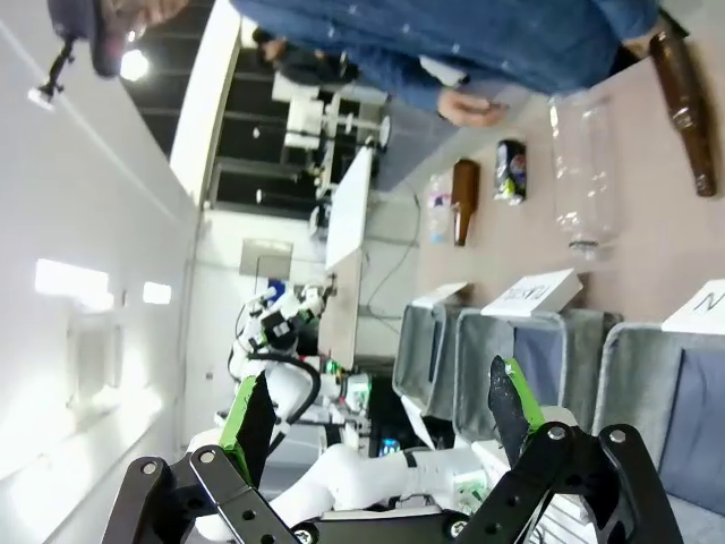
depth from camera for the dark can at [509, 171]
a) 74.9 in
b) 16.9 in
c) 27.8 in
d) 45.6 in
c
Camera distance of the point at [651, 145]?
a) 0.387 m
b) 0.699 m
a
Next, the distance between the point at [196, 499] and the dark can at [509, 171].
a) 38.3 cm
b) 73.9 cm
b
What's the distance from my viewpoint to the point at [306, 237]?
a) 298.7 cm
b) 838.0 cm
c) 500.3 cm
c
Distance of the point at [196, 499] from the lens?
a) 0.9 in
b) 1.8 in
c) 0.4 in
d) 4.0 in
d
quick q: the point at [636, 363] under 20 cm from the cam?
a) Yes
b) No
b
